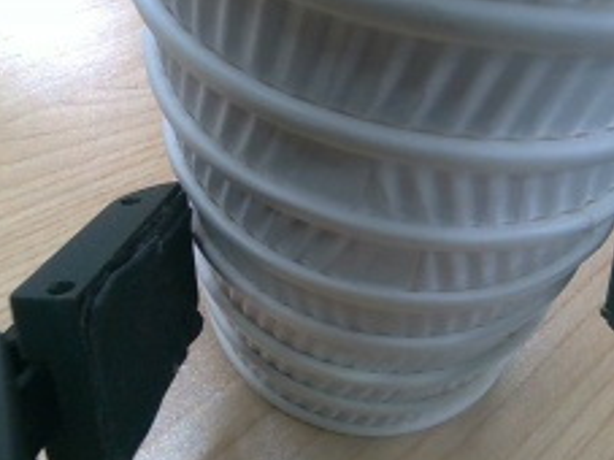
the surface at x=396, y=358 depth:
0.085 m.
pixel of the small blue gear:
Not in frame.
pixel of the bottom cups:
x=404, y=177
